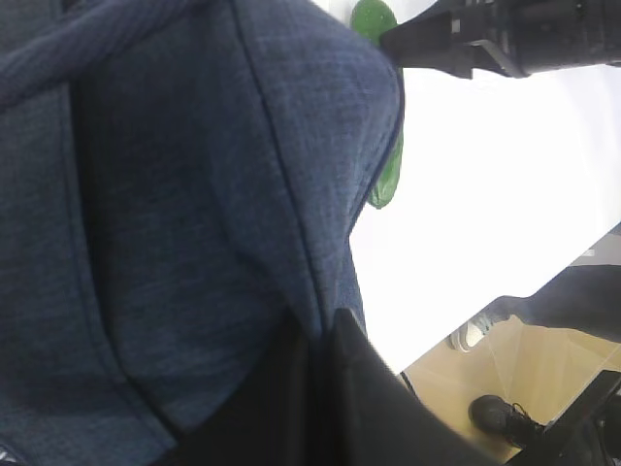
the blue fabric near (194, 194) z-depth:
0.128 m
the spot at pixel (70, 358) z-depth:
0.121 m
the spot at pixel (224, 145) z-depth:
0.121 m
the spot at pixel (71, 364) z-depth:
0.121 m
